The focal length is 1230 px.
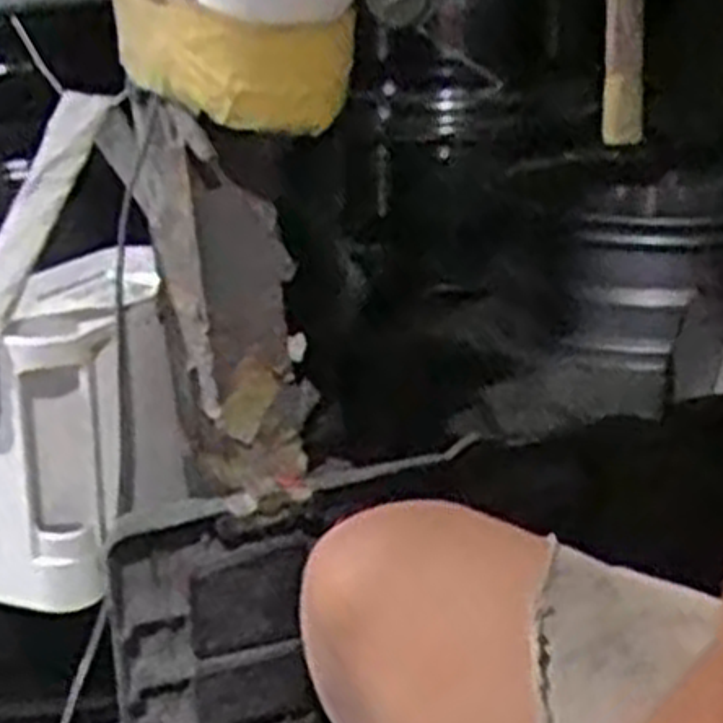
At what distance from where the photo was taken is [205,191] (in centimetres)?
62.7

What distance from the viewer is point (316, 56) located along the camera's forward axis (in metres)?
0.56

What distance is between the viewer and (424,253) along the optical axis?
1553 mm

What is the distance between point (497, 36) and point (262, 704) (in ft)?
3.56

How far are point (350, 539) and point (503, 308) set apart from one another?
3.640 feet

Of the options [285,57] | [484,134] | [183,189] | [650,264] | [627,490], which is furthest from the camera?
[484,134]

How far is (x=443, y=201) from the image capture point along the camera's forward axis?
1563 millimetres

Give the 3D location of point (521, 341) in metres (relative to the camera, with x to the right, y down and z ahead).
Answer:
(0.213, -0.027, 1.635)

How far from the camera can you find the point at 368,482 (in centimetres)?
66.4

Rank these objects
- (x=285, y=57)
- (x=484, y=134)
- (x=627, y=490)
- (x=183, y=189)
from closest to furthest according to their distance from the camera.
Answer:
(x=285, y=57)
(x=183, y=189)
(x=627, y=490)
(x=484, y=134)

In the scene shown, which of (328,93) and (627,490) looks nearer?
(328,93)

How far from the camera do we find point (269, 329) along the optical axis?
68.5 cm

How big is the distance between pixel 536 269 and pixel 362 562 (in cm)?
116.0

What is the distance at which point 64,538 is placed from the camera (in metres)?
0.65

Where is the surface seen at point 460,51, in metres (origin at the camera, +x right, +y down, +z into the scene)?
(0.123, -0.387, 1.556)

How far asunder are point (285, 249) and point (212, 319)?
67mm

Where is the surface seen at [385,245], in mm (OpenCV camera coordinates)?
(30, -145, 1547)

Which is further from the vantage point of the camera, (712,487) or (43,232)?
(712,487)

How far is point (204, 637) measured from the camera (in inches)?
26.31

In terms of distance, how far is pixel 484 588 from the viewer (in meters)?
0.50

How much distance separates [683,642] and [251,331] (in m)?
0.31

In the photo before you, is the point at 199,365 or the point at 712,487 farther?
the point at 712,487

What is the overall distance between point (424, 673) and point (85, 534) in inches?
9.34
